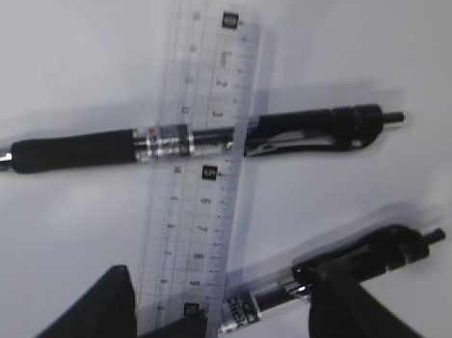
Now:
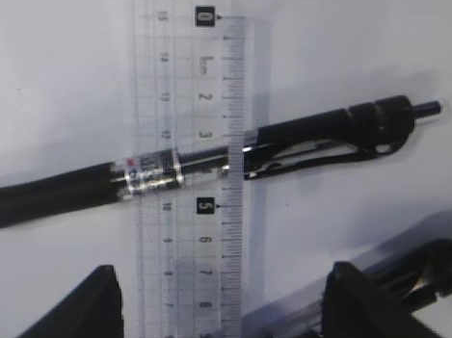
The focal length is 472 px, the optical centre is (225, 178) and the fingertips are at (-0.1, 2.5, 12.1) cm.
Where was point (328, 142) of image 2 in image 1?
[313, 132]
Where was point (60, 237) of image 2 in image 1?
[79, 189]
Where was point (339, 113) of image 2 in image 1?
[325, 111]
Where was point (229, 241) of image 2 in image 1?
[225, 204]
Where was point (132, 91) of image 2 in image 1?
[162, 72]
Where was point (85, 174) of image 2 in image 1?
[113, 135]
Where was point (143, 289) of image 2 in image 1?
[147, 237]
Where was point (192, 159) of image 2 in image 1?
[203, 133]
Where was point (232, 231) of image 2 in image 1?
[228, 196]
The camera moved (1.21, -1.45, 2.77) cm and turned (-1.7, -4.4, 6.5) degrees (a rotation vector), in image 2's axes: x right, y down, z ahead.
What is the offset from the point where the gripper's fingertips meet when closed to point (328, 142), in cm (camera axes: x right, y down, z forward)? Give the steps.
In image 1: (313, 132)
Lens distortion: small
Corrected for the turn = (313, 132) rotated by (1.7, 4.4, -6.5) degrees = (345, 105)
Shift in y = 105 - 142 = -37 px
Pixels from centre = 105 - 178 = -73 px
Depth = (focal length · move down - pixels from centre · move ahead) / shift = (472 · (-1.45) - (-73) · 2.77) / (-37) = (-684.4 - (-202.21)) / (-37) = -482.19 / (-37) = 13.0 cm
Right of the camera = (x - centre x) · depth / focal length = (328 - 225) · 13.0 / 472 = 2.8 cm
Down from the camera = (y - centre y) · depth / focal length = (142 - 178) · 13.0 / 472 = -1.0 cm
From the fingertips = (right, down, depth) - fingertips = (2.8, -1.0, 13.0) - (-0.1, 2.5, 12.1) = (2.9, -3.5, 0.9) cm
Between the fingers? no
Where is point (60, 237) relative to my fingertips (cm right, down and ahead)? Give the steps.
In image 1: (79, 189)
Lens distortion: small
Corrected for the turn = (79, 189) rotated by (1.7, 4.4, -6.5) degrees = (119, 189)
Shift in x = 119 - 60 = 59 px
Pixels from centre = 119 - 225 = -106 px
Depth = (focal length · move right - pixels from centre · move ahead) / shift = (472 · 1.21 - (-106) · 2.77) / 59 = (571.12 - (-293.62)) / 59 = 864.74 / 59 = 14.7 cm
Right of the camera = (x - centre x) · depth / focal length = (60 - 225) · 14.7 / 472 = -5.1 cm
Down from the camera = (y - centre y) · depth / focal length = (237 - 178) · 14.7 / 472 = 1.8 cm
From the fingertips = (right, down, depth) - fingertips = (-5.1, 1.8, 14.7) - (-0.1, 2.5, 12.1) = (-5.0, -0.7, 2.6) cm
Between the fingers? no
